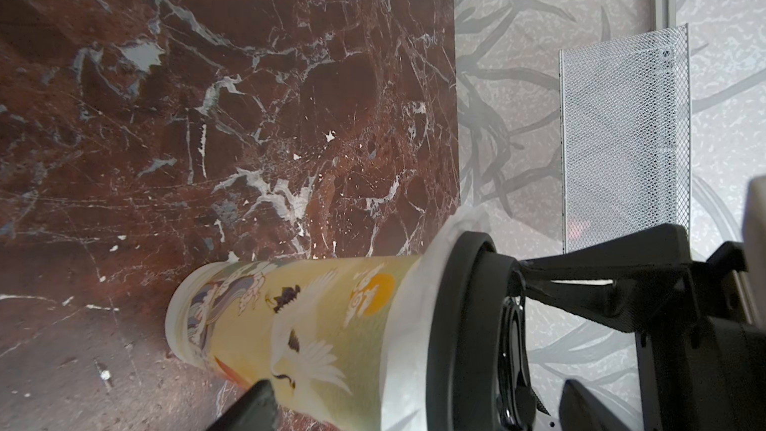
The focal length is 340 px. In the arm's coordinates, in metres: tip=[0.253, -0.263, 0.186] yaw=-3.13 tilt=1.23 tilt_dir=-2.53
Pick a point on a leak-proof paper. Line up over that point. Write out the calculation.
Leak-proof paper: pixel (408, 374)
Where the gripper would land: (92, 330)
Offset right in the picture: about 0.011 m
Offset up in the picture: about 0.000 m
Picture right, in the arm's axes = (cos(yaw), sin(yaw)) = (cos(-3.13), sin(-3.13)) = (-1.000, -0.012)
Picture up, in the arm's axes = (-sin(yaw), cos(yaw)) = (0.012, -1.000)
Move = offset right * picture right + offset up * picture up = 0.011 * (-1.000, -0.012) + 0.000 * (0.012, -1.000) = (-0.011, 0.000) m
Target = tip + move = (0.253, -0.263) + (-0.011, 0.000) = (0.242, -0.263) m
Distance to move = sqrt((-0.011)^2 + 0.000^2) = 0.011 m
Lined up before moving (within 0.02 m)? 0.011 < 0.02, so yes
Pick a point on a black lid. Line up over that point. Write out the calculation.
Black lid: pixel (458, 321)
Where the gripper would land: (92, 330)
Offset right in the picture: about 0.022 m
Offset up in the picture: about 0.015 m
Picture right, in the arm's axes = (cos(yaw), sin(yaw)) = (cos(-3.13), sin(-3.13)) = (-1.000, -0.012)
Picture up, in the arm's axes = (-sin(yaw), cos(yaw)) = (0.012, -1.000)
Move = offset right * picture right + offset up * picture up = 0.022 * (-1.000, -0.012) + 0.015 * (0.012, -1.000) = (-0.022, -0.015) m
Target = tip + move = (0.253, -0.263) + (-0.022, -0.015) = (0.231, -0.278) m
Distance to move = sqrt((-0.022)^2 + (-0.015)^2) = 0.027 m
Lined up before moving (within 0.02 m)? 0.027 >= 0.02, so no
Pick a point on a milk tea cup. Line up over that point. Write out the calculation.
Milk tea cup: pixel (303, 321)
Where the gripper would land: (92, 330)
Offset right in the picture: about 0.024 m
Offset up in the picture: about 0.008 m
Picture right, in the arm's axes = (cos(yaw), sin(yaw)) = (cos(-3.13), sin(-3.13)) = (-1.000, -0.012)
Picture up, in the arm's axes = (-sin(yaw), cos(yaw)) = (0.012, -1.000)
Move = offset right * picture right + offset up * picture up = 0.024 * (-1.000, -0.012) + 0.008 * (0.012, -1.000) = (-0.024, -0.008) m
Target = tip + move = (0.253, -0.263) + (-0.024, -0.008) = (0.229, -0.271) m
Distance to move = sqrt((-0.024)^2 + (-0.008)^2) = 0.025 m
Lined up before moving (within 0.02 m)? 0.025 >= 0.02, so no
